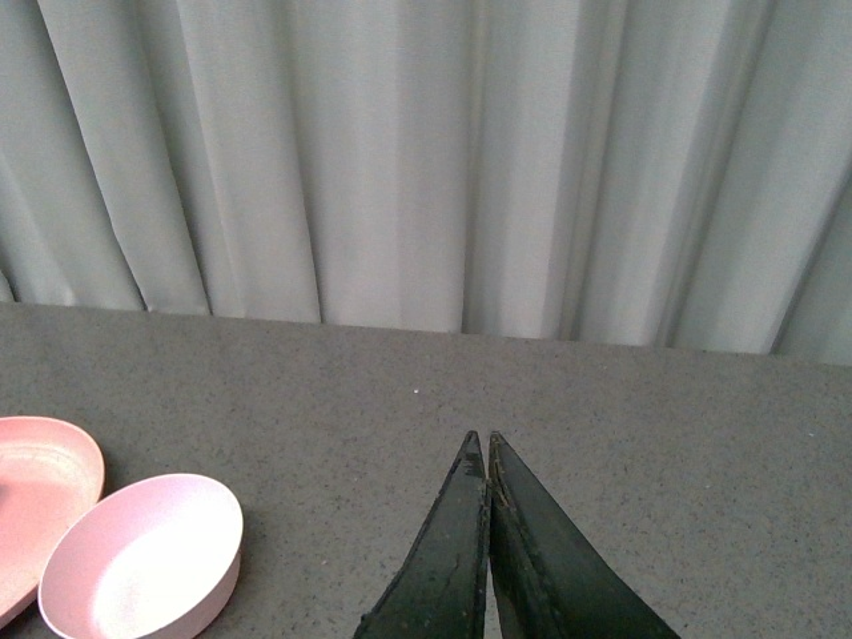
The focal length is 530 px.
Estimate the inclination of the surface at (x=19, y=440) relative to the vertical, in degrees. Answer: 43°
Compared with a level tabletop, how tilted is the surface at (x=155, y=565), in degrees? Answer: 10°
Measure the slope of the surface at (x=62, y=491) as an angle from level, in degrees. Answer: 6°
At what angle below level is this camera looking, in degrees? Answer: 32°
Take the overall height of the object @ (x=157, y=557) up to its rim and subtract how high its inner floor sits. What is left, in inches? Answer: 1.6 in
